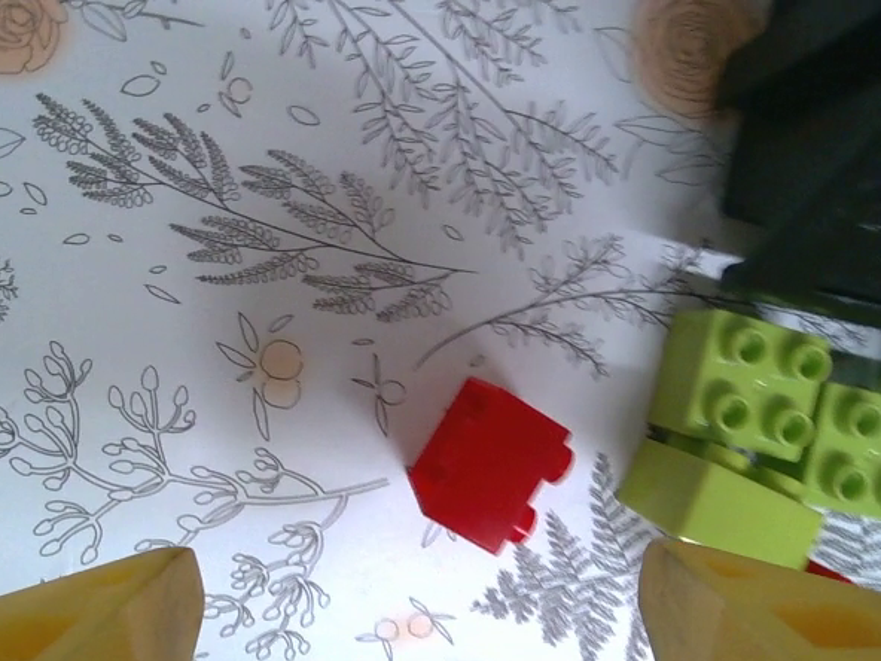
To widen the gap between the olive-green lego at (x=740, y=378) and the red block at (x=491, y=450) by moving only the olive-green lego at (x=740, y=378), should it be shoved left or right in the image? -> right
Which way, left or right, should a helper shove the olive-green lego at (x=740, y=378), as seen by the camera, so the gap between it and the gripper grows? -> right
